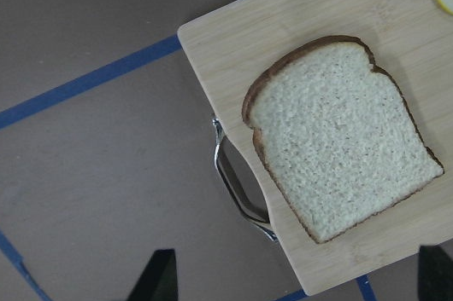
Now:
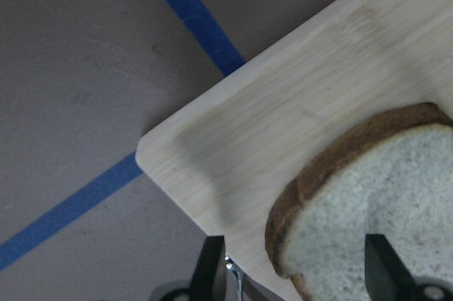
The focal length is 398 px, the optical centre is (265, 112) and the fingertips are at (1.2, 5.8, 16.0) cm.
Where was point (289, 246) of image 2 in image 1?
[257, 106]
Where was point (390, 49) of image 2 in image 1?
out of view
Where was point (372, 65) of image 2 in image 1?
[325, 5]
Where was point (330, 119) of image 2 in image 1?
[296, 34]
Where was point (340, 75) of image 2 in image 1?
[306, 7]
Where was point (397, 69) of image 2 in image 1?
[340, 11]
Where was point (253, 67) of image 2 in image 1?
out of view
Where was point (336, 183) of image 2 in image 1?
[292, 69]
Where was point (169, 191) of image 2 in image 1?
[191, 58]
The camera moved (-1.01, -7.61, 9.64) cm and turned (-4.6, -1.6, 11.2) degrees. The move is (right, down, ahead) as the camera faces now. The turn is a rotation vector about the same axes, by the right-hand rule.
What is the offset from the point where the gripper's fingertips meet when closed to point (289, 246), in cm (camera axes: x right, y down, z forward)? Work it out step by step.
In image 1: (257, 106)
Lens distortion: small
Without the rotation = (257, 106) rotated by (4.6, 1.6, -11.2) degrees = (264, 75)
Shift in y = 75 - 246 = -171 px
Pixels from centre = 75 - 112 = -37 px
Depth = (focal length · move down - pixels from centre · move ahead) / shift = (398 · (-7.61) - (-37) · 9.64) / (-171) = (-3028.78 - (-356.68)) / (-171) = -2672.1 / (-171) = 15.6 cm
Right of the camera = (x - centre x) · depth / focal length = (289 - 265) · 15.6 / 398 = 0.9 cm
Down from the camera = (y - centre y) · depth / focal length = (246 - 112) · 15.6 / 398 = 5.3 cm
From the fingertips = (right, down, depth) - fingertips = (0.9, 5.3, 15.6) - (1.2, 5.8, 16.0) = (-0.3, -0.5, -0.4) cm
Is that point where the fingertips would close? yes
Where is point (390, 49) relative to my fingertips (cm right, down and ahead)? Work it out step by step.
In image 1: out of view, so can't triangulate
Estimated depth ≈ 14.3 cm
Right of the camera = (x - centre x) · depth / focal length = (390 - 265) · 14.3 / 398 = 4.5 cm
Down from the camera = (y - centre y) · depth / focal length = (49 - 112) · 14.3 / 398 = -2.3 cm
From the fingertips = (right, down, depth) - fingertips = (4.5, -2.3, 14.3) - (1.2, 5.8, 16.0) = (3.3, -8.1, -1.7) cm
Is that point where the fingertips would close? no
